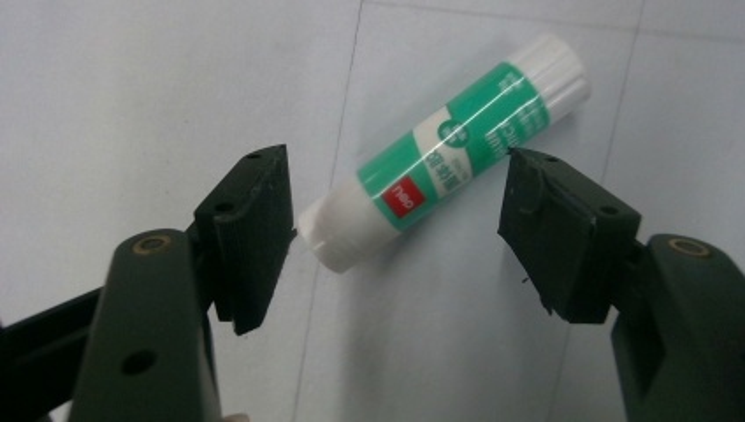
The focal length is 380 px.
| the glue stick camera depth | 11 centimeters |
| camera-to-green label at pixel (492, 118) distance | 11 centimeters |
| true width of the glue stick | 2 centimeters |
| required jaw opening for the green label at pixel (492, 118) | 2 centimeters |
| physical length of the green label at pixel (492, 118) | 6 centimeters |
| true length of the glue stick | 9 centimeters |
